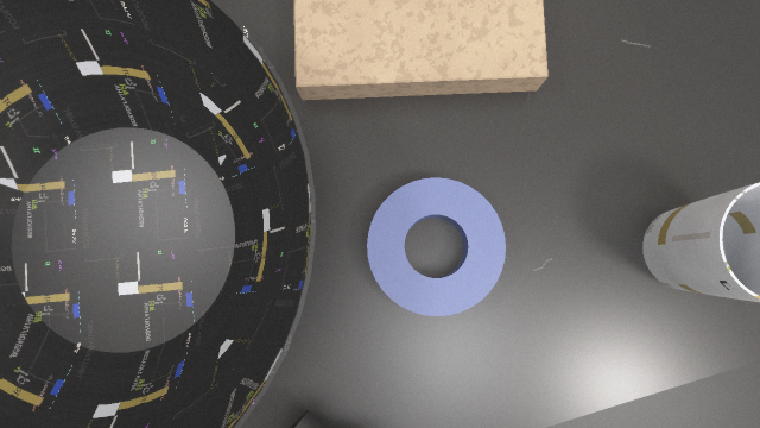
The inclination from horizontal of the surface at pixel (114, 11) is 63°.
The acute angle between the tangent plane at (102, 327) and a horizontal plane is 0°.
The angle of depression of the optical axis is 84°.
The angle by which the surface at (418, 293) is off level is 0°.
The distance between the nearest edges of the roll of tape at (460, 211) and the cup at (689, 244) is 7 centimeters.
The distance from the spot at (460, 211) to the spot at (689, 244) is 10 centimeters.
